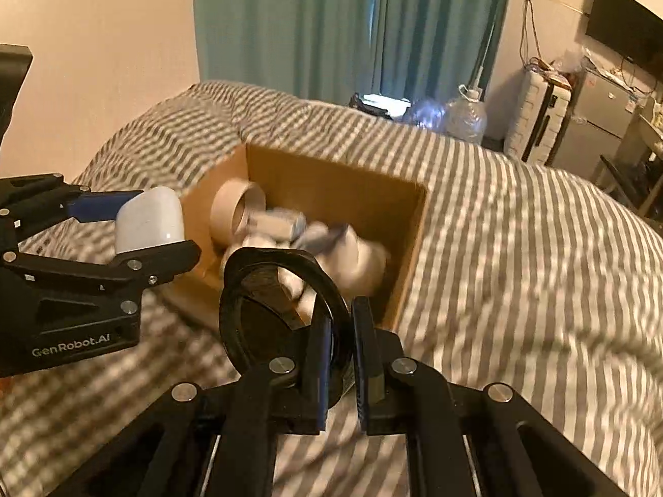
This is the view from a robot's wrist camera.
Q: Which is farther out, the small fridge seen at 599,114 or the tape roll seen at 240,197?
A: small fridge
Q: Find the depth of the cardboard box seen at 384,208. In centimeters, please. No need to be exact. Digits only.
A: 35
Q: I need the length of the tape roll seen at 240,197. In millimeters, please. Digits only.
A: 77
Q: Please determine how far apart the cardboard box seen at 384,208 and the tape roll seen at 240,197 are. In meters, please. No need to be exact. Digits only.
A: 0.16
